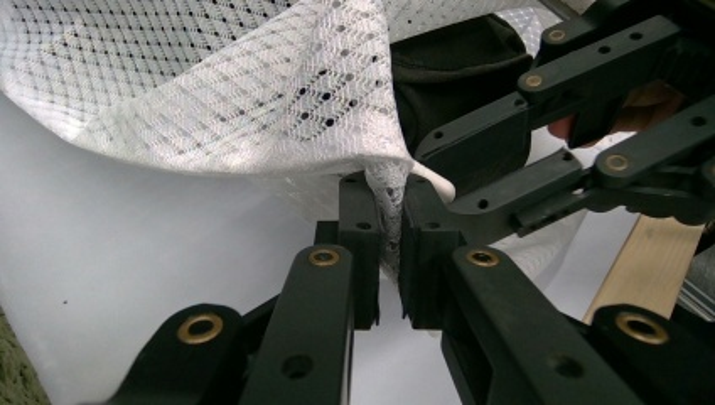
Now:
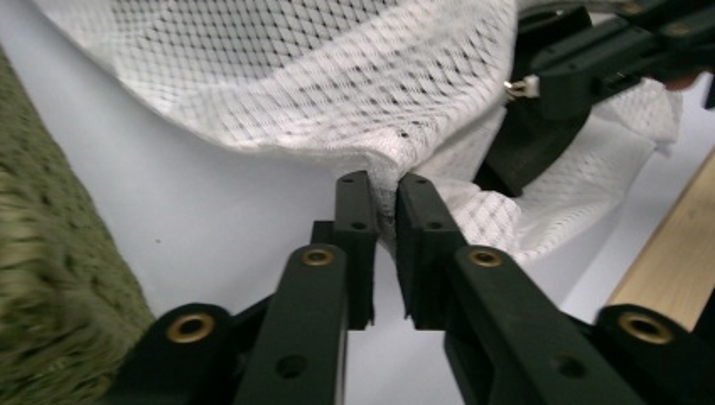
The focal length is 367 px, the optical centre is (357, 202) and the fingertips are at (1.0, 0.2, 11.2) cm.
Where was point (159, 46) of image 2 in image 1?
[67, 63]
